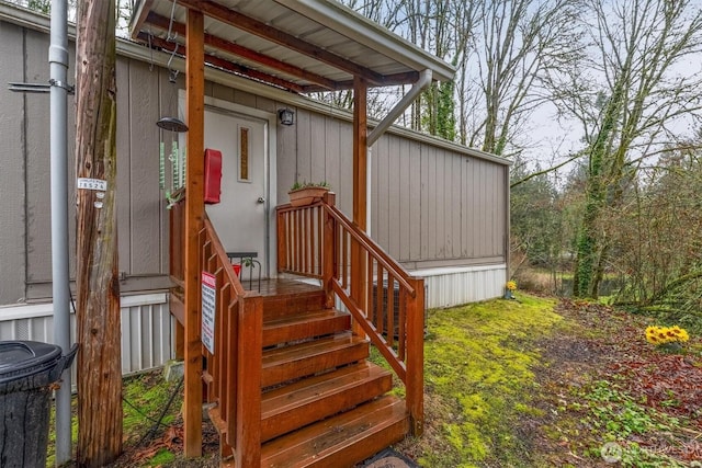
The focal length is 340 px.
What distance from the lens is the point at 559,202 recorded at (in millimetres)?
9336

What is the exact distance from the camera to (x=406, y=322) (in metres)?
2.26

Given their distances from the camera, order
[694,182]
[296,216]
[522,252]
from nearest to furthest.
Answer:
[296,216]
[694,182]
[522,252]

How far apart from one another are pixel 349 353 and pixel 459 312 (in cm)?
378

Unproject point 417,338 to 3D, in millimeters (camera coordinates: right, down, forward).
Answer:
(444, 697, 2246)

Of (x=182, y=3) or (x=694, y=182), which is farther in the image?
(x=694, y=182)

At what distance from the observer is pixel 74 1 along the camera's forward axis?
5.17m

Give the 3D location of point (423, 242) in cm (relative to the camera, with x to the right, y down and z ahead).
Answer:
(124, 15, 573)

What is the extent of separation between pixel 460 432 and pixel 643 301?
21.2 ft

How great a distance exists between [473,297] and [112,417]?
5.94 m

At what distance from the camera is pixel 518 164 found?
10625mm

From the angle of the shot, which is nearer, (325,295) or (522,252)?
(325,295)

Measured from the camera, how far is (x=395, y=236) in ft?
17.3

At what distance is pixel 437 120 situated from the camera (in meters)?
8.60

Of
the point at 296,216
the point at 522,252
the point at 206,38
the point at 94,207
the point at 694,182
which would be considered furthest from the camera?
the point at 522,252

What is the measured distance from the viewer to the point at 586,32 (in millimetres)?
8648

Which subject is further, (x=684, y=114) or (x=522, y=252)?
(x=522, y=252)

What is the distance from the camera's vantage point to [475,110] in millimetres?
10328

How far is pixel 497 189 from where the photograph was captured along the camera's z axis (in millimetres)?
7215

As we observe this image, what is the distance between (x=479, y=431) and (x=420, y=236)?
352 cm

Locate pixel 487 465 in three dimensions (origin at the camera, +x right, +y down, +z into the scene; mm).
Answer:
(854, 1448, 2102)

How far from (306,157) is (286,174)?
1.24 feet

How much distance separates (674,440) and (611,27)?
9.80 metres
